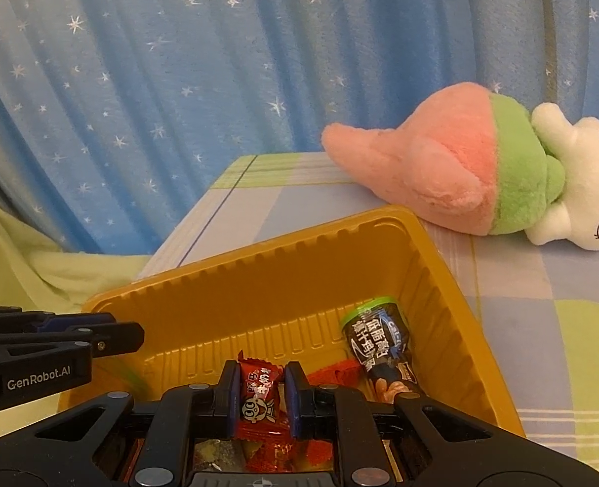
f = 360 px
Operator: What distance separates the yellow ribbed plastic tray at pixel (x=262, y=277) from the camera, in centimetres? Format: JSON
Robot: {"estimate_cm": 27.6}
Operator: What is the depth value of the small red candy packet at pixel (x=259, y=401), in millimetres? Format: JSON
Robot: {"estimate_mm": 122}
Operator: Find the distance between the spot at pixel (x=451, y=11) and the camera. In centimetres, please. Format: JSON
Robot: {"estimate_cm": 43.1}
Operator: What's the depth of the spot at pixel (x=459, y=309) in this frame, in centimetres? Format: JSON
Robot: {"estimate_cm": 19.5}
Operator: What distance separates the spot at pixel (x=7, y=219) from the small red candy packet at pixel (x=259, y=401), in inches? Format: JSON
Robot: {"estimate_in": 45.2}
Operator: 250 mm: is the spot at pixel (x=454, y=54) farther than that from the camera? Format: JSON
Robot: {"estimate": true}
